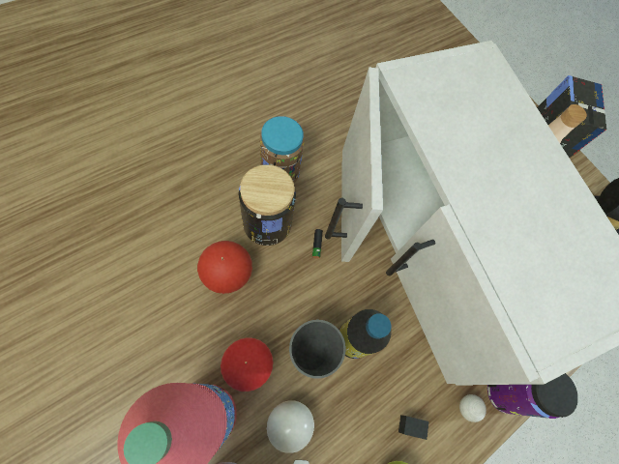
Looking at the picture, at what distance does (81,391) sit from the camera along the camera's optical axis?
1.929 feet

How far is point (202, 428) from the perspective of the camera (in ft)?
1.174

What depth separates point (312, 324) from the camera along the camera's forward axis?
56.2 centimetres

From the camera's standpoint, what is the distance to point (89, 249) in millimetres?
662

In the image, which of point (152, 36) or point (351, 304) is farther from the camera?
point (152, 36)

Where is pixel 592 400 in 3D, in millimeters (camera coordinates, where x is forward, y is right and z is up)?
(1512, 1130, -674)

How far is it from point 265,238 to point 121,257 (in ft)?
0.764

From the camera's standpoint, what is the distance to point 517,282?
0.469 metres

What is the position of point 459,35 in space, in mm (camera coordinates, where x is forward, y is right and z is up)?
(930, 362, 472)

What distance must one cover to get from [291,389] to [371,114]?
0.424 meters

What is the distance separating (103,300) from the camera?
0.636 metres

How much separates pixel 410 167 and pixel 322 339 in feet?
1.219

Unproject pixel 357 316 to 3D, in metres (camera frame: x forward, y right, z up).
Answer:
(0.543, 0.067, -0.116)

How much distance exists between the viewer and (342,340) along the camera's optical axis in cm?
54.7

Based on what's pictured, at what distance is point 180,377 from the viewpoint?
60.6 cm

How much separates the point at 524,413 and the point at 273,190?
487 millimetres

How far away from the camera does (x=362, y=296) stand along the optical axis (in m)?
0.676

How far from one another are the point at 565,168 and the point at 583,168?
37.3 centimetres

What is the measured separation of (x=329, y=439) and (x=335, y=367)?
0.137 meters
